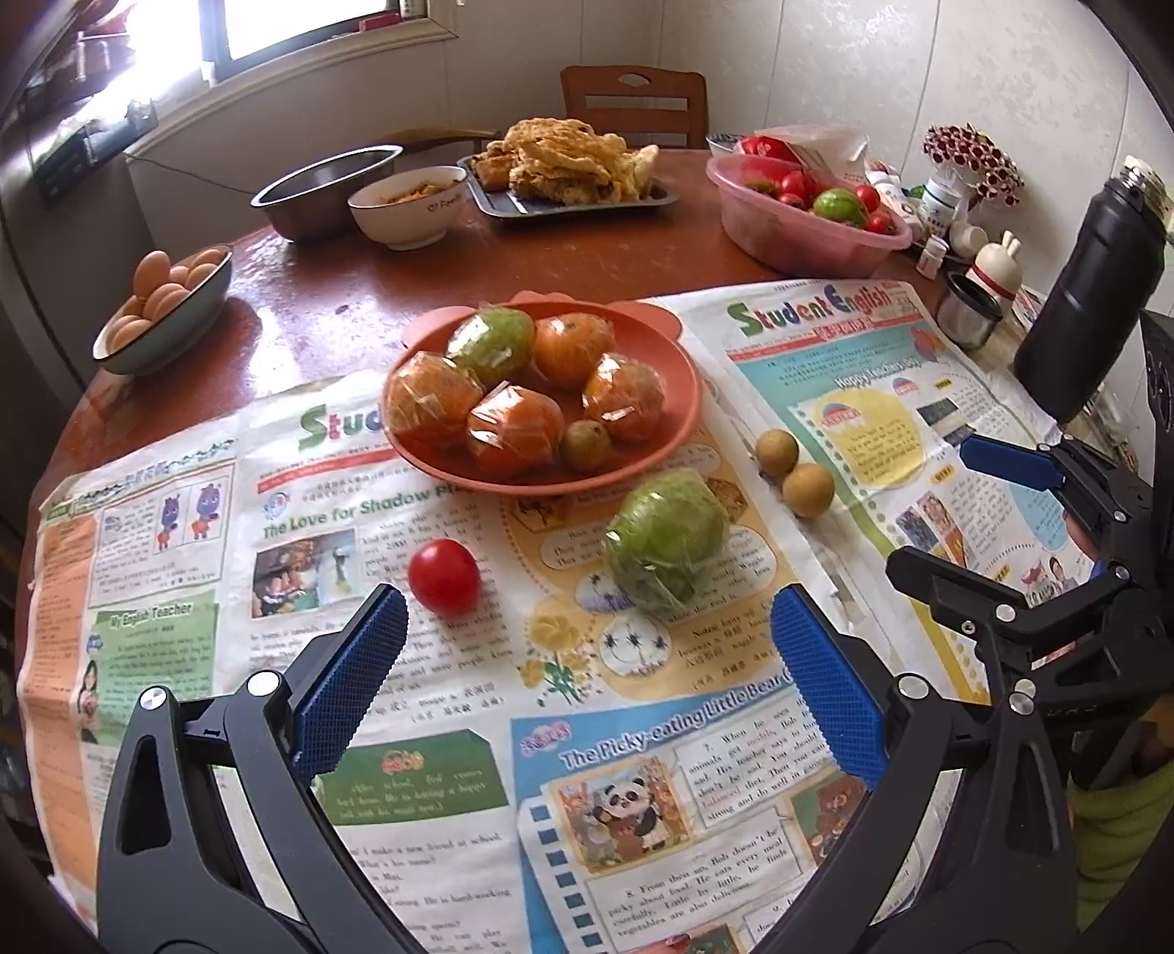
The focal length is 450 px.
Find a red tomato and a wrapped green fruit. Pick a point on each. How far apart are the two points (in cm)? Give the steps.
Red tomato: at (442, 577), depth ≈ 15.7 cm
Wrapped green fruit: at (668, 540), depth ≈ 15.2 cm
Gap in the image plane ≈ 8.2 cm
Depth gap = 15.7 - 15.2 = 0.5 cm
Total distance = √(gap in the image plane² + depth gap²) = √(8.2² + 0.5²) = 8.2 cm
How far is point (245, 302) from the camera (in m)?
0.325
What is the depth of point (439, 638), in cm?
16.2
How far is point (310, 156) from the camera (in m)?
0.779
